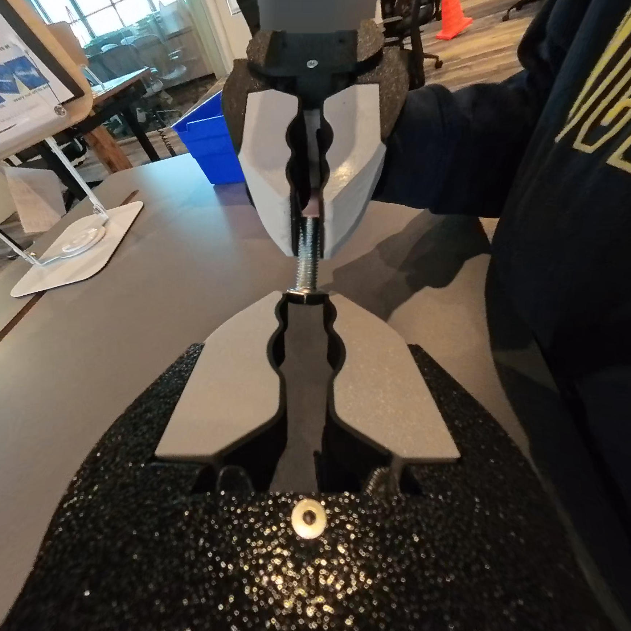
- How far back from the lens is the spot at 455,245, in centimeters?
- 28.9 cm
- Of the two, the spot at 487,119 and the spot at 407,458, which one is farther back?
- the spot at 487,119
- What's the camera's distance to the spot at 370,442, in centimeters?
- 6.6 cm
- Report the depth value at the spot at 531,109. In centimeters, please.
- 24.9 cm
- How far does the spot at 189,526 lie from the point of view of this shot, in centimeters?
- 4.8 cm
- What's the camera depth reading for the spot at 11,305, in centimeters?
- 42.1 cm
